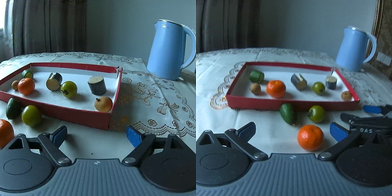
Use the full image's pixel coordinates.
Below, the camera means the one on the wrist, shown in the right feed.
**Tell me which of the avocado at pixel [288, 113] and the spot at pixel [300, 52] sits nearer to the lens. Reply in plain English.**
The nearer one is the avocado at pixel [288, 113].

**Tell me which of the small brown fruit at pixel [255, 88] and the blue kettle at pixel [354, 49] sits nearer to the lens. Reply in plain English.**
The nearer one is the small brown fruit.

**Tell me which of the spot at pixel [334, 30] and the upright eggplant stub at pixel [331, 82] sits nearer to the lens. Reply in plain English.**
The nearer one is the upright eggplant stub at pixel [331, 82].

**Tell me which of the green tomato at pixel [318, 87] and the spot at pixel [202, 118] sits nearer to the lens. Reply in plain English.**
The nearer one is the spot at pixel [202, 118].

